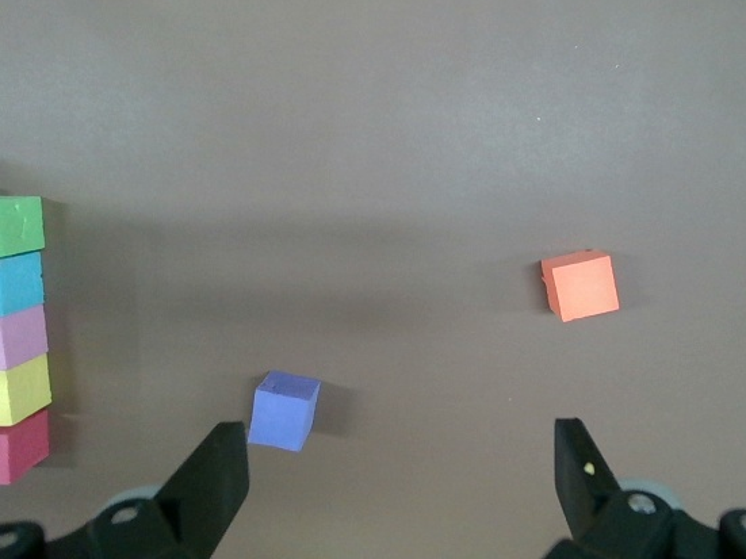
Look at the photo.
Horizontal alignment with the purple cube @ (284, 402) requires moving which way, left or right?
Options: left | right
left
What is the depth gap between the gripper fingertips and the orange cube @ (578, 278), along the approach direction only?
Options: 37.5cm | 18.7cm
37.5cm
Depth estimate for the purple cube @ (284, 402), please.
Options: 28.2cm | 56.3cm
56.3cm
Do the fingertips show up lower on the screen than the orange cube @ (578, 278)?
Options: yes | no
yes
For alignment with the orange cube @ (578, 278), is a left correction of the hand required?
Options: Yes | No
No
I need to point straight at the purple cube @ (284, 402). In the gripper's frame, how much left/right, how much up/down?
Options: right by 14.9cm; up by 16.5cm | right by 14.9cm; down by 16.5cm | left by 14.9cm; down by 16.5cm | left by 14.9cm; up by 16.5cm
left by 14.9cm; down by 16.5cm
